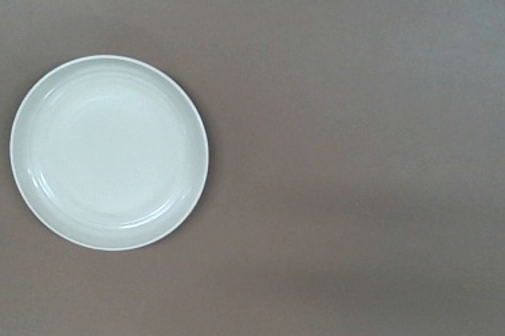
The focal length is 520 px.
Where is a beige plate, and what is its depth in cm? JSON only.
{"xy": [108, 151], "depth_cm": 53.6}
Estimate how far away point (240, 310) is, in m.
0.597
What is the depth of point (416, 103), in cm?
52.6
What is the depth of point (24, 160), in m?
0.529
